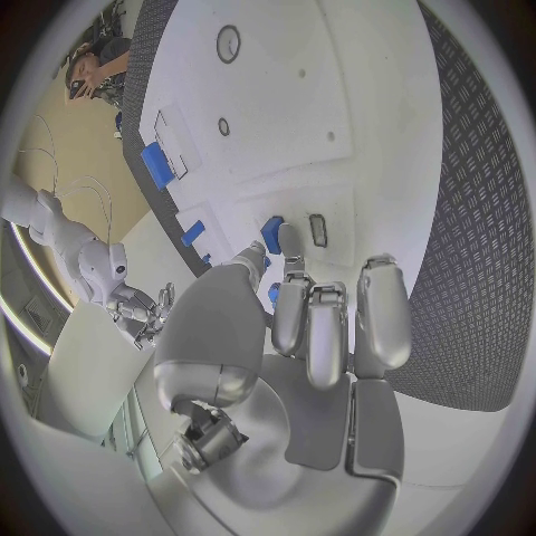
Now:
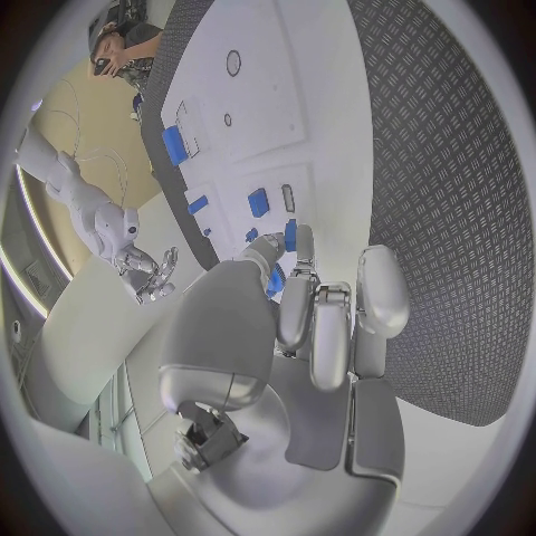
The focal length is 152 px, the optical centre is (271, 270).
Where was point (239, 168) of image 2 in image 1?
[244, 189]
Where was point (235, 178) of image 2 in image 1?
[238, 201]
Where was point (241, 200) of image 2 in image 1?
[249, 228]
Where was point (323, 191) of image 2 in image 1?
[369, 224]
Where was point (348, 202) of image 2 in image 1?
[401, 239]
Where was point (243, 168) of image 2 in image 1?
[250, 189]
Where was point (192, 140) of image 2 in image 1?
[177, 157]
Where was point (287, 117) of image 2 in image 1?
[324, 121]
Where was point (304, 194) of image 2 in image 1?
[342, 227]
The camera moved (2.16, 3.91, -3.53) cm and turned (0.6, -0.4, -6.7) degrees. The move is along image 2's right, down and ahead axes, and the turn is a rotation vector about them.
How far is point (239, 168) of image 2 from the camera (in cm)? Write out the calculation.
Same point in image 1: (244, 189)
Lens distortion: too large to triangulate
Depth by eye ≈ 16.9 cm
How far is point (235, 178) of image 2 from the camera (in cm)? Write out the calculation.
Same point in image 1: (238, 201)
Lens distortion: too large to triangulate
Depth by eye ≈ 18.5 cm
